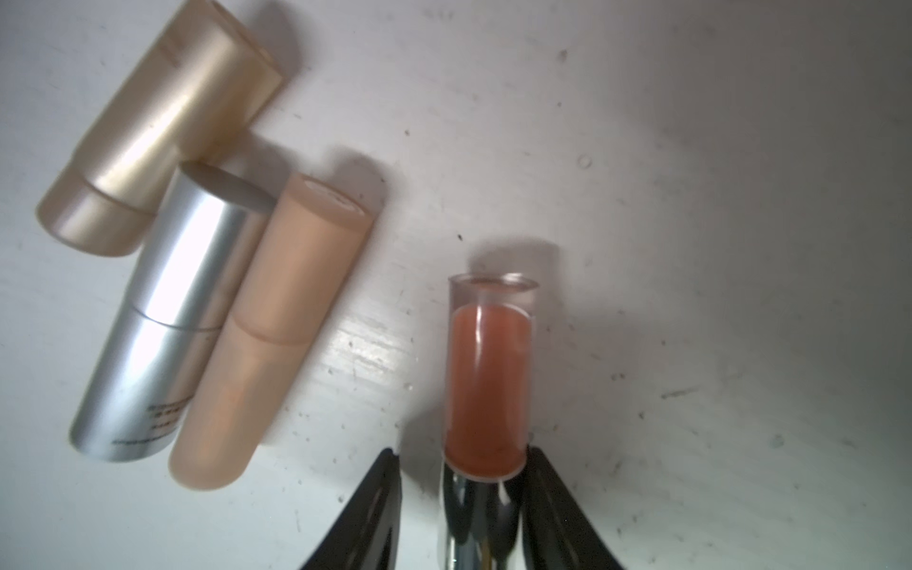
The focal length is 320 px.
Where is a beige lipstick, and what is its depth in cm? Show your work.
Position in the image: (276, 335)
Endpoints: (202, 489), (335, 191)
Apparent size = √((335 − 202)² + (489 − 191)²) = 326 px
Physical size ≈ 8.3 cm
Depth = focal length × physical size ÷ apparent size = 320 × 8.3 ÷ 326 = 8.1 cm
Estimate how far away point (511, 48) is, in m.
0.079
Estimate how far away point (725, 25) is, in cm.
7.6
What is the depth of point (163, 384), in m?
0.081
